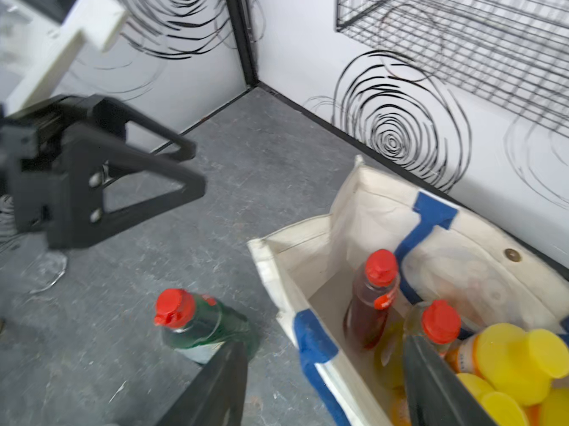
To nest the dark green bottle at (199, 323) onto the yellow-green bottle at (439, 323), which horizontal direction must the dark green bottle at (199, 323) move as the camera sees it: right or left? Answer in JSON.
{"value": "right"}

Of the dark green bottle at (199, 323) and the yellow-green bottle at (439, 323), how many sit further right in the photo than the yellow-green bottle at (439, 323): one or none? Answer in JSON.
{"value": "none"}

